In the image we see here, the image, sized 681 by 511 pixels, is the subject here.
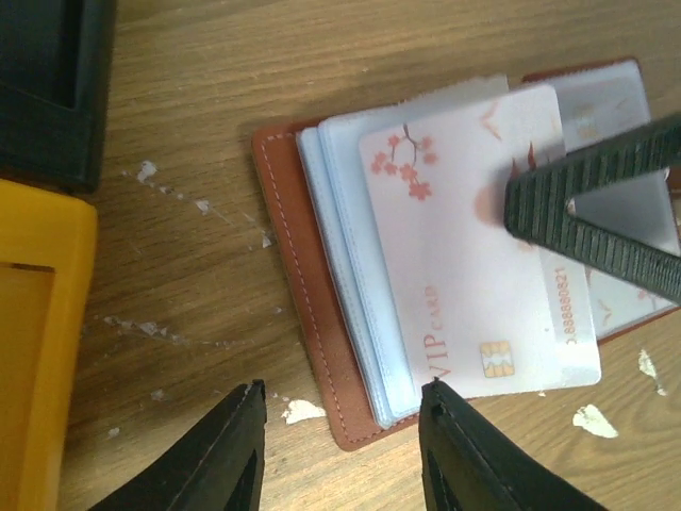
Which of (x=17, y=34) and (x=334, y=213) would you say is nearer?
(x=17, y=34)

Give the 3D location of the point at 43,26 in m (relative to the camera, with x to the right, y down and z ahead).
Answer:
(-0.058, -0.046, 0.081)

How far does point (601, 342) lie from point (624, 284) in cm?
2.5

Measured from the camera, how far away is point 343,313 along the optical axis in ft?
0.427

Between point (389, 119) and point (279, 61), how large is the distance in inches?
1.64

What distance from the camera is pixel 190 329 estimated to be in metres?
0.123

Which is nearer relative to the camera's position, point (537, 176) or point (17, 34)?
point (17, 34)

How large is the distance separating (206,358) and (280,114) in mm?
78

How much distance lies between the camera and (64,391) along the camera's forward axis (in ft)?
0.291

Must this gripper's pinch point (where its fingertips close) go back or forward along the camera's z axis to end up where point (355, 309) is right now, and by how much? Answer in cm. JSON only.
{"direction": "forward", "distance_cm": 3.1}

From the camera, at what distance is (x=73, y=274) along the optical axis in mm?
86

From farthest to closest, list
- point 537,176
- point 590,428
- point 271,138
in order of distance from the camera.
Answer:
point 590,428 > point 271,138 > point 537,176

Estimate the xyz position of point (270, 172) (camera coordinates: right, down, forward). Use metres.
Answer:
(-0.021, -0.027, 0.128)

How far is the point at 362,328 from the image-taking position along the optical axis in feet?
0.413

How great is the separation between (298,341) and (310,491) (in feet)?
0.156

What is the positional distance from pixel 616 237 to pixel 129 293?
130 millimetres

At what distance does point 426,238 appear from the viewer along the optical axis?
12.3cm

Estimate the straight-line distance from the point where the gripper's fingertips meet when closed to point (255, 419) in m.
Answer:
0.020

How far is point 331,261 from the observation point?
128 mm

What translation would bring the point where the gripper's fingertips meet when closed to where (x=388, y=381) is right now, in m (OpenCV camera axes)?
(0.015, 0.003, 0.032)

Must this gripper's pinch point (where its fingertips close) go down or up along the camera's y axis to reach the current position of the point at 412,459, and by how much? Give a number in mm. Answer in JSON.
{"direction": "down", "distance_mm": 33}

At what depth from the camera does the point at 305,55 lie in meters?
0.134

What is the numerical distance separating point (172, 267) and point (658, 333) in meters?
0.189

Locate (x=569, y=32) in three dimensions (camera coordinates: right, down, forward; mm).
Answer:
(91, -90, 163)

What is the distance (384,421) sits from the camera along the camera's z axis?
5.06 inches

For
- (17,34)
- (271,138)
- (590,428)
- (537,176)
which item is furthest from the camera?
(590,428)

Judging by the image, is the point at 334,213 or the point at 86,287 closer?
the point at 86,287
